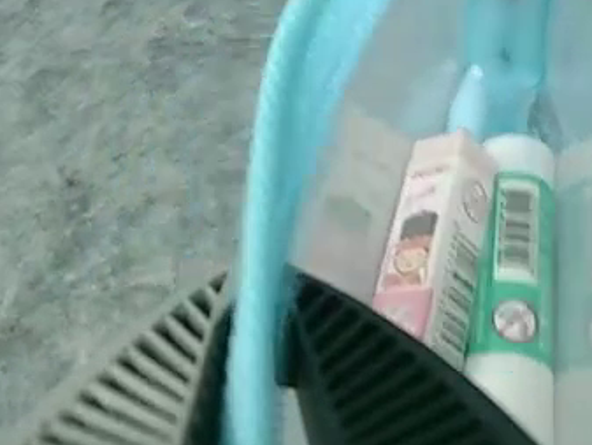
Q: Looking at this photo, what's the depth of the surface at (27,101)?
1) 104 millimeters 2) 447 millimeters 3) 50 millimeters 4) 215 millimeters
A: 4) 215 millimeters
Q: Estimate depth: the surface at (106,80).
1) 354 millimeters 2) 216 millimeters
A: 2) 216 millimeters
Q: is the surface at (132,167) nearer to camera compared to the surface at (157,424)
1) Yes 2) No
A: 2) No
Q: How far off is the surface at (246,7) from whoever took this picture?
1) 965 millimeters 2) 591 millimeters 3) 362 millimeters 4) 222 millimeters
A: 4) 222 millimeters
